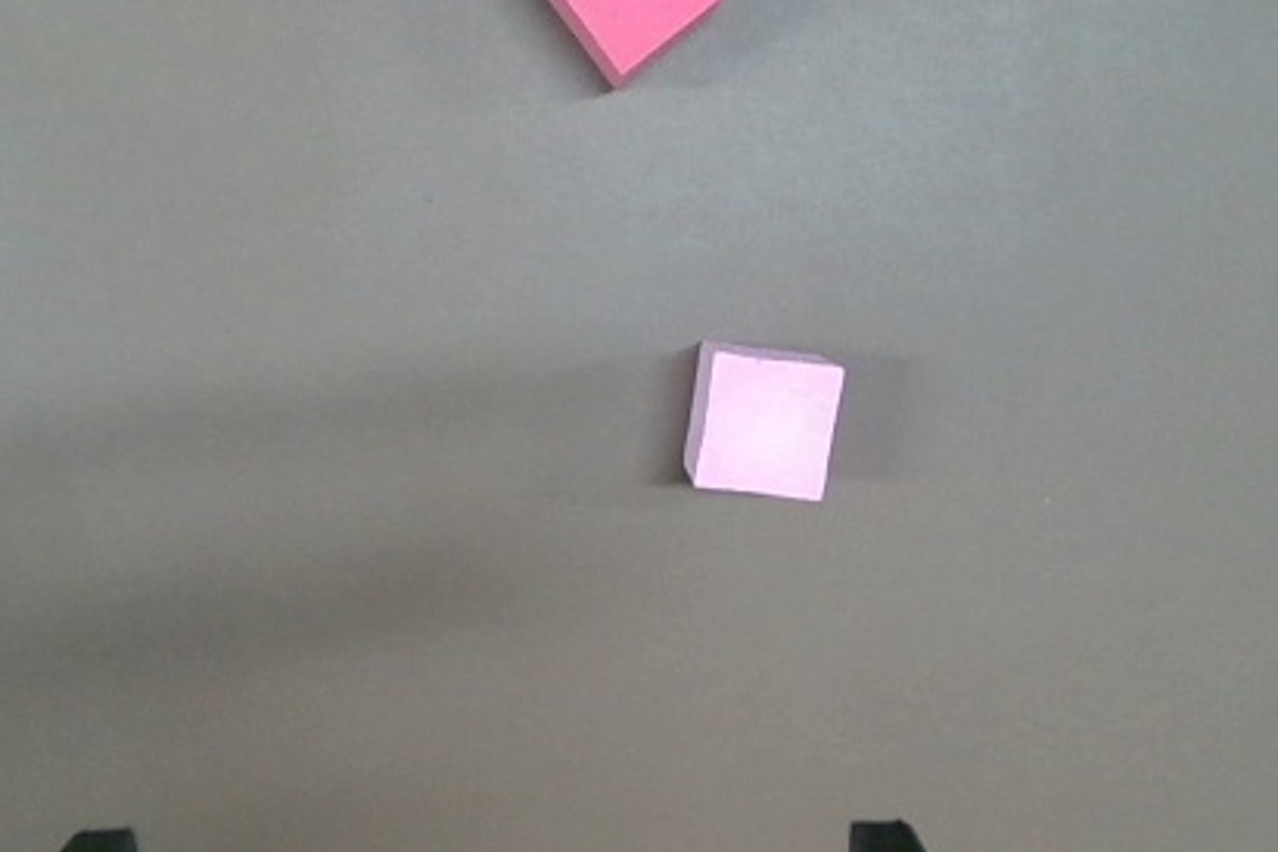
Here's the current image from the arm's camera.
How wide does the hand have to open to take the pink block at 763,415?
6.4 cm
